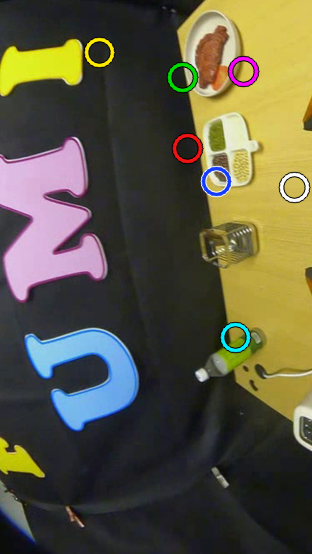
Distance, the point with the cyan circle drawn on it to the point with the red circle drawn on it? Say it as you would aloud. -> Fifty-nine centimetres
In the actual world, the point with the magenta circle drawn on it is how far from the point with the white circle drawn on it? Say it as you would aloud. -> Twenty-seven centimetres
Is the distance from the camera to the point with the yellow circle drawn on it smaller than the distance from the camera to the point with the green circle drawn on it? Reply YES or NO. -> YES
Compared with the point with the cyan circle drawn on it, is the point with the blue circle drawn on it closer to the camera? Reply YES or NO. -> YES
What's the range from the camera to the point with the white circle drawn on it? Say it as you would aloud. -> Forty-one centimetres
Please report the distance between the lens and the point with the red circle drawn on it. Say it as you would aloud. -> Seventy centimetres
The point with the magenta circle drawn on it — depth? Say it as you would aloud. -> Forty centimetres
